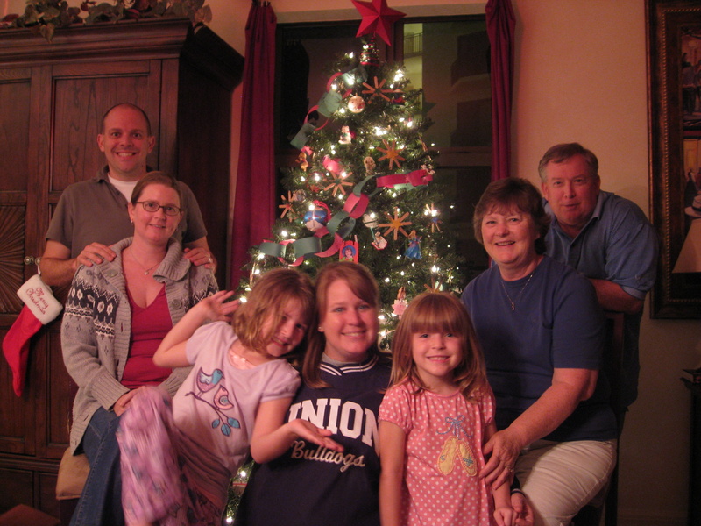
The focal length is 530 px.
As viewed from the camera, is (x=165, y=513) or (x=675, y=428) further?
(x=675, y=428)

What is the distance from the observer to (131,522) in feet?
4.46

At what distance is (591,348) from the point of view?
5.19ft

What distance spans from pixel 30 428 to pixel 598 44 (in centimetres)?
401

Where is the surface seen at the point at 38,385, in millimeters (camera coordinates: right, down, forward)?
(-1732, 680, 2932)

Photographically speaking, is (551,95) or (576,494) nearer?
(576,494)

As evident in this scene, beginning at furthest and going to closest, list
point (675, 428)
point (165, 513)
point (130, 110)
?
point (675, 428), point (130, 110), point (165, 513)

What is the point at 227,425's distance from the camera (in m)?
1.54

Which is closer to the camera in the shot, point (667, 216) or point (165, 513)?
point (165, 513)

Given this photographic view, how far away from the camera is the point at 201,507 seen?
1.50 m

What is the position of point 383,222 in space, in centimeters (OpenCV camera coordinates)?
(16, -20, 256)

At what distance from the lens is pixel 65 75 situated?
9.68 ft

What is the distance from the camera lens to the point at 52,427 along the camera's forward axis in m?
2.94

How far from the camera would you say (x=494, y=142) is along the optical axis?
3.18m

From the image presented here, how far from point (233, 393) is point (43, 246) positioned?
2.06 metres

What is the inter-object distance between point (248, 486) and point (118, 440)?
0.39m

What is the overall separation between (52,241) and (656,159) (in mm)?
3260

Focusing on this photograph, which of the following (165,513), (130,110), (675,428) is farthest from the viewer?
(675,428)

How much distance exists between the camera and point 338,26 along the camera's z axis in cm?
361

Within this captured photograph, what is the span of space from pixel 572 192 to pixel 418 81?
6.01 feet

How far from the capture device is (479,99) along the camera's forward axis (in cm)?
353

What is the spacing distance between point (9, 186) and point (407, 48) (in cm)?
262

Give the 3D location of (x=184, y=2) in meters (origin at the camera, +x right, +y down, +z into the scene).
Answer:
(-0.88, -1.38, 2.79)
